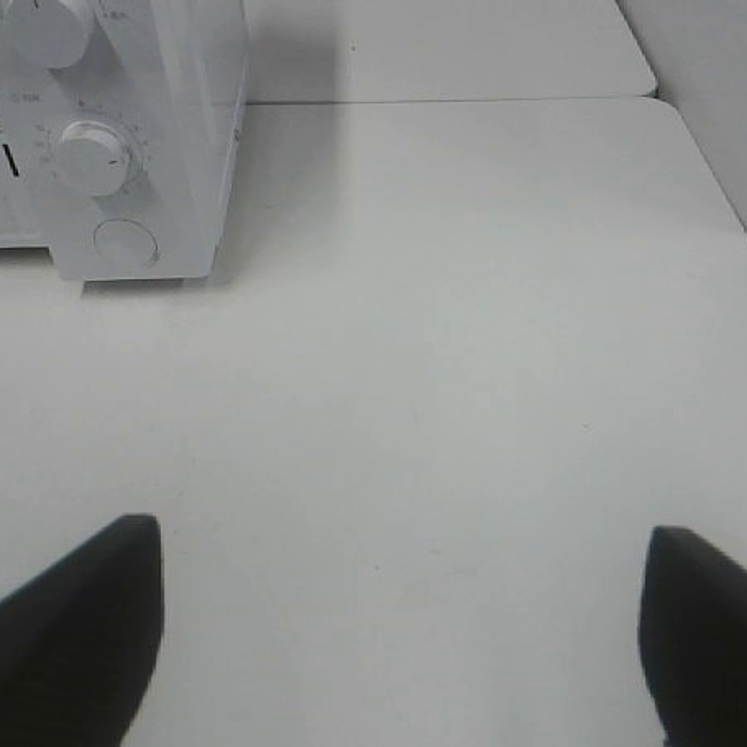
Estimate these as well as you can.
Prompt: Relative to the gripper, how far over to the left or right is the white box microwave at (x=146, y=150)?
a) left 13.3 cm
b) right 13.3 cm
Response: a)

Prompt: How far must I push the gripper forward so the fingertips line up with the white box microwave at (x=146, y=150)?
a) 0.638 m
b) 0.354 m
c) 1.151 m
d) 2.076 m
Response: b)

